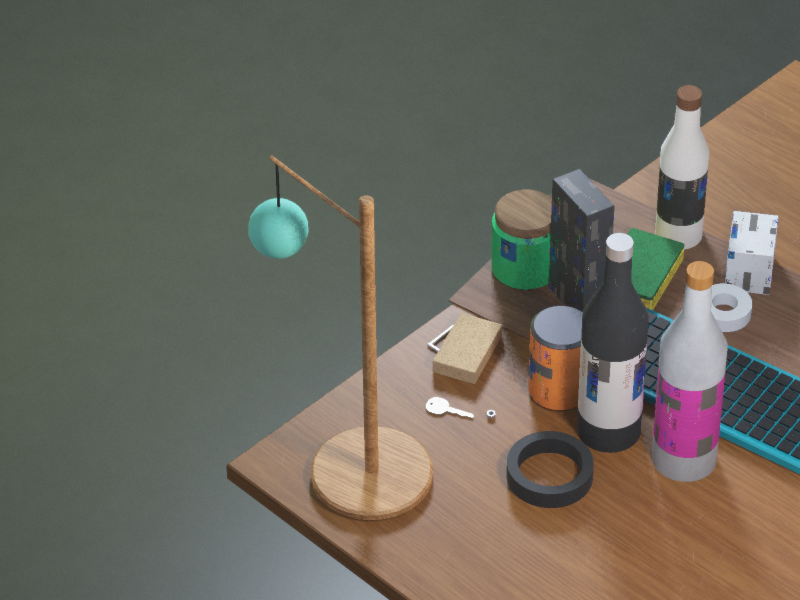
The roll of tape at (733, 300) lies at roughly 11.9 ft from the camera.
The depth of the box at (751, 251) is 11.9 ft.
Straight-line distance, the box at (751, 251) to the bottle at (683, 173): 0.4 ft.
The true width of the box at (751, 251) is 0.2 ft.
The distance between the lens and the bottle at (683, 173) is 11.9 ft.
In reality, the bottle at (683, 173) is 0.2 ft wide.
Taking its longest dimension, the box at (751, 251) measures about 0.3 ft.
